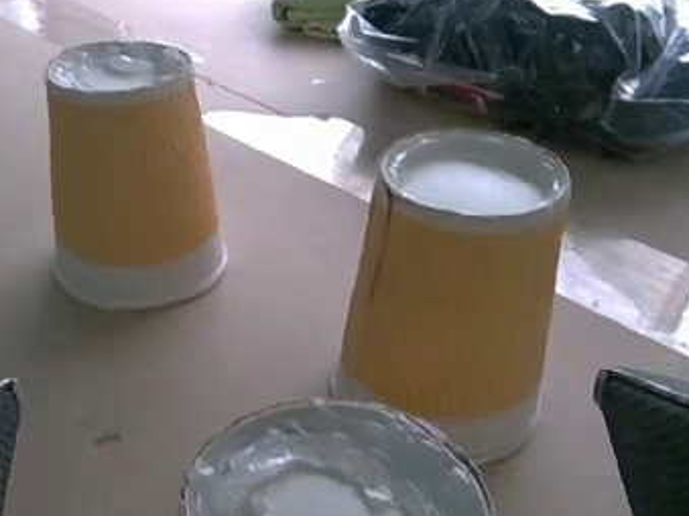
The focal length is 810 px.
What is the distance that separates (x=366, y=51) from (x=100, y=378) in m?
0.24

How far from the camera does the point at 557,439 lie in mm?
254

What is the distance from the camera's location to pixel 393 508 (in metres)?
0.13

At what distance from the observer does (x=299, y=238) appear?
1.159ft

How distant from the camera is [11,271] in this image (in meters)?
0.32

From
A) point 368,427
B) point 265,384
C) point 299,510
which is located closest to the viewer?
point 299,510

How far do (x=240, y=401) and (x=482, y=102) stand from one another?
23.5cm

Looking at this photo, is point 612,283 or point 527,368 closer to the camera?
point 527,368

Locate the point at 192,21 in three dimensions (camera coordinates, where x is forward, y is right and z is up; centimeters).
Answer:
(58.1, -11.1, 17.1)

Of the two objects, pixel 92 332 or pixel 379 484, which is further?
pixel 92 332

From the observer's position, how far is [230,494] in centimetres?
11.8

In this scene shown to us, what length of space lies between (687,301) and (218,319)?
0.591 feet

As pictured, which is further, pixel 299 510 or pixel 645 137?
pixel 645 137

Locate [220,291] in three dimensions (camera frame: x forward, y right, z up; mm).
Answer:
(319, -50, -14)

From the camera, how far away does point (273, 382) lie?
273 millimetres

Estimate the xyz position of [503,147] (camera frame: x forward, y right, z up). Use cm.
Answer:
(25.0, 4.6, 3.3)

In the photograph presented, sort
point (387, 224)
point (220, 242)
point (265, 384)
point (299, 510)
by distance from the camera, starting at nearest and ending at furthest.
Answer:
point (299, 510)
point (387, 224)
point (265, 384)
point (220, 242)

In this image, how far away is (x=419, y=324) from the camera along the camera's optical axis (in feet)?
0.79

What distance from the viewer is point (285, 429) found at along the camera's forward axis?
0.447ft

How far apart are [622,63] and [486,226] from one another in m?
0.21

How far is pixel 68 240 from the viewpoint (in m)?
0.30

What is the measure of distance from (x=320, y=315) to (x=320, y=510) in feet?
0.60

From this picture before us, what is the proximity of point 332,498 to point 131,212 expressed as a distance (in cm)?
18.8
